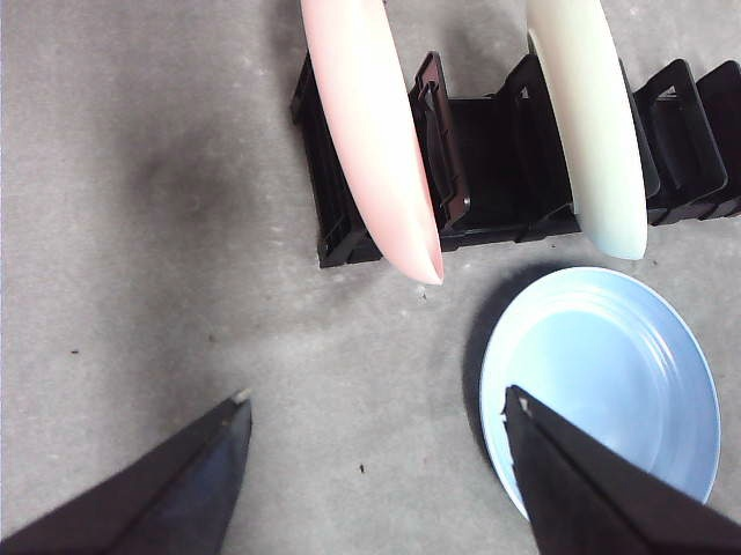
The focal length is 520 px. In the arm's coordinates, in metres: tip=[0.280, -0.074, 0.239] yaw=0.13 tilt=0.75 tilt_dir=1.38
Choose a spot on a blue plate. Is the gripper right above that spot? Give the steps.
Blue plate: at (587, 340)
Where the gripper would land: (280, 444)
Offset right in the image: about 0.226 m
Offset up in the image: about 0.078 m
Image right, in the arm's axes = (cos(yaw), sin(yaw)) = (cos(0.13), sin(0.13)) = (0.992, 0.130)
Image up, in the arm's axes = (-sin(yaw), cos(yaw)) = (-0.130, 0.992)
Move = offset right * image right + offset up * image up = 0.226 * (0.992, 0.130) + 0.078 * (-0.130, 0.992) = (0.214, 0.107) m
New position = tip + move = (0.280, -0.074) + (0.214, 0.107) = (0.494, 0.033) m
Length of the move = sqrt(0.214^2 + 0.107^2) = 0.239 m
Lined up (within 0.02 m)? 0.239 >= 0.02, so no
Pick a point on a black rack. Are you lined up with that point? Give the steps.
Black rack: at (492, 153)
Where the gripper would land: (280, 444)
Offset right in the image: about 0.147 m
Offset up in the image: about 0.218 m
Image right, in the arm's axes = (cos(yaw), sin(yaw)) = (cos(0.13), sin(0.13)) = (0.992, 0.130)
Image up, in the arm's axes = (-sin(yaw), cos(yaw)) = (-0.130, 0.992)
Move = offset right * image right + offset up * image up = 0.147 * (0.992, 0.130) + 0.218 * (-0.130, 0.992) = (0.117, 0.235) m
New position = tip + move = (0.280, -0.074) + (0.117, 0.235) = (0.397, 0.161) m
Length of the move = sqrt(0.117^2 + 0.235^2) = 0.263 m
Lined up (within 0.02 m)? 0.263 >= 0.02, so no
